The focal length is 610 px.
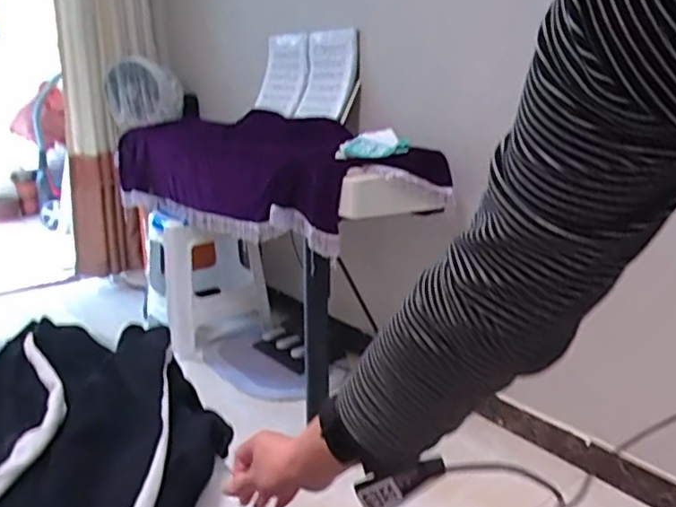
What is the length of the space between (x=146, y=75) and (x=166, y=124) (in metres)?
0.328

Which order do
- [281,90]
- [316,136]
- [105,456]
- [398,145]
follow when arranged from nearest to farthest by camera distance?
[105,456] → [398,145] → [316,136] → [281,90]

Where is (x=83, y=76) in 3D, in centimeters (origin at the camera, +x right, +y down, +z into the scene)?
(-94.1, -65.4, 225.9)

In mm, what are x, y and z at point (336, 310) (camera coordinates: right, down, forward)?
(-5, 188, 2037)

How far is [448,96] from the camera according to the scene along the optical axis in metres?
1.946

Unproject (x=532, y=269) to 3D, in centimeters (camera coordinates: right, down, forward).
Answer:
(10.3, 0.9, 32.4)

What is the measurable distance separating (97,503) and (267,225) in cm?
105.8

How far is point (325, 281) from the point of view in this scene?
155.8 centimetres

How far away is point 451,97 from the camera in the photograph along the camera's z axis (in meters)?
1.946

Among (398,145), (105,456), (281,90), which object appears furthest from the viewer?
(281,90)

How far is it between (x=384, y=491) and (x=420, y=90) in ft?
5.347

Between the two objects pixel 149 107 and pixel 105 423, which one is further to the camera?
pixel 149 107

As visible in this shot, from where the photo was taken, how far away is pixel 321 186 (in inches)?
56.89

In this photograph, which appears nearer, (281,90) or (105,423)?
(105,423)

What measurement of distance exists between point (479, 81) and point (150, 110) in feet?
4.160

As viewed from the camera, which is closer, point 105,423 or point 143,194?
point 105,423

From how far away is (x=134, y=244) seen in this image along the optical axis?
8.428 ft

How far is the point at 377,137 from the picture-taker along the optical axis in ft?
5.219

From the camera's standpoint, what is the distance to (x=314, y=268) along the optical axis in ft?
4.912

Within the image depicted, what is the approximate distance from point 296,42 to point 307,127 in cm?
34.2

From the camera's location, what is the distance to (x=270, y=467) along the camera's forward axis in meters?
0.547

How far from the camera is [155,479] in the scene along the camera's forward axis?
1.997 ft

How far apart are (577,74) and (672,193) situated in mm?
80
